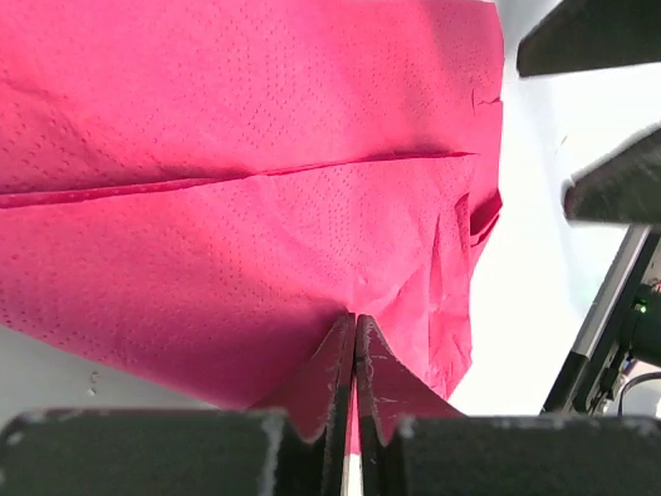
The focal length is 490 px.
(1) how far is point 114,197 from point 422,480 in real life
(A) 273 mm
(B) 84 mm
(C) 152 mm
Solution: B
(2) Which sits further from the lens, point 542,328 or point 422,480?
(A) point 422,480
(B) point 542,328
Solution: B
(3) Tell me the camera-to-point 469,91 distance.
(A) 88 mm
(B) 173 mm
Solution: B
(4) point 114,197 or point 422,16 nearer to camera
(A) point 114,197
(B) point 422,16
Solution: A
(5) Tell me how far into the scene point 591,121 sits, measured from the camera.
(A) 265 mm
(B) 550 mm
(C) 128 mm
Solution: A
